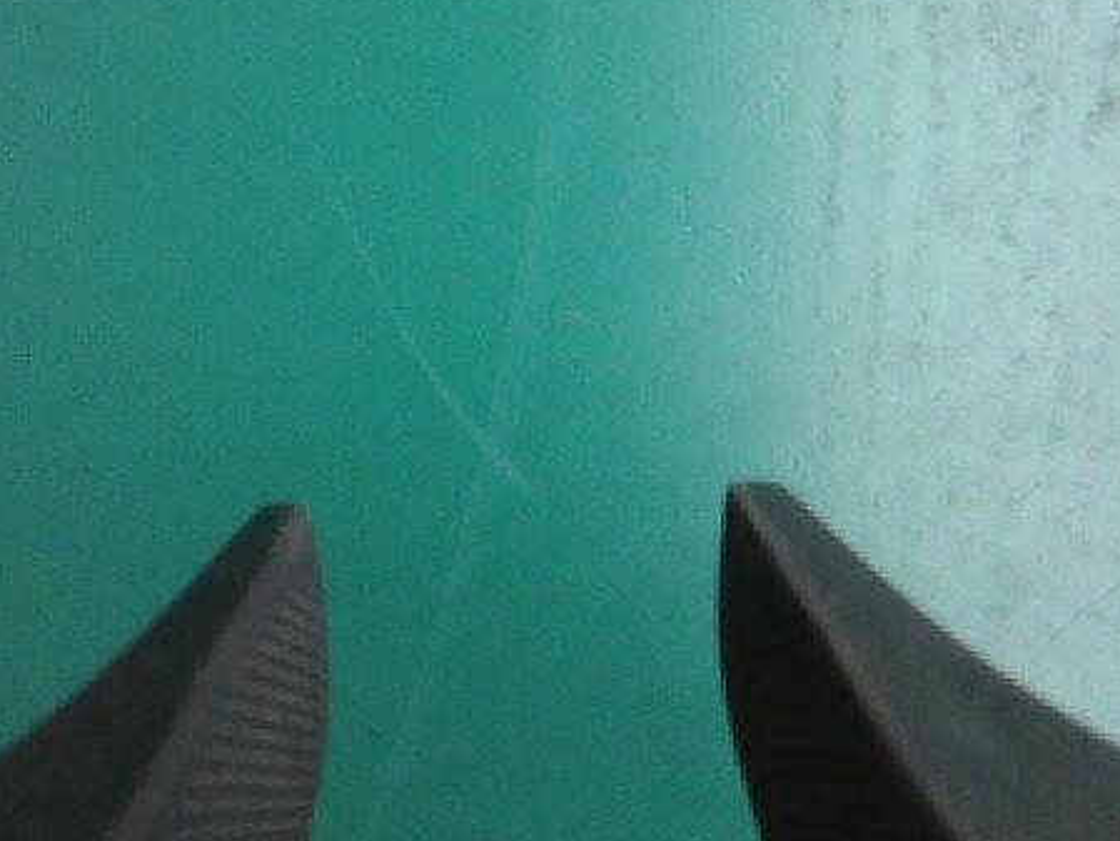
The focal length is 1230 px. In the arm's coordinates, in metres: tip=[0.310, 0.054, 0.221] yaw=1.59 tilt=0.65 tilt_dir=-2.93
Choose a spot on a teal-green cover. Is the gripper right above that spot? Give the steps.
Teal-green cover: pixel (1036, 101)
Going straight down, the gripper lands at: (616, 593)
Error right in the picture ≈ 0.097 m
Error up in the picture ≈ 0.103 m
Picture right, in the arm's axes = (cos(yaw), sin(yaw)) = (cos(1.59), sin(1.59)) = (-0.019, 1.000)
Picture up, in the arm's axes = (-sin(yaw), cos(yaw)) = (-1.000, -0.019)
Move = error right × picture right + error up × picture up = 0.097 × (-0.019, 1.000) + 0.103 × (-1.000, -0.019) = (-0.105, 0.095) m
New position = tip + move = (0.310, 0.054) + (-0.105, 0.095) = (0.205, 0.149) m
Distance to move = √((-0.105)² + 0.095²) = 0.142 m
Lined up (within 0.02 m)? 0.142 ≥ 0.02, so no
